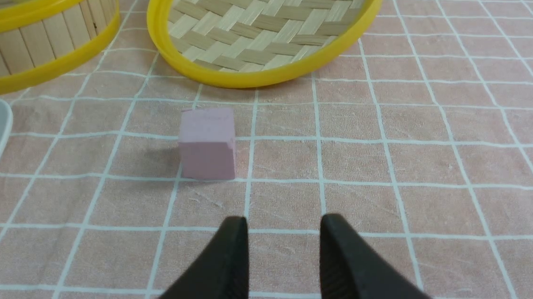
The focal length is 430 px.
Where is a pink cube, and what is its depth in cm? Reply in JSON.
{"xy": [206, 136], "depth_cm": 26.9}
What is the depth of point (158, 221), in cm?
26.5
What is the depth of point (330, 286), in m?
0.103
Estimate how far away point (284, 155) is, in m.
0.303
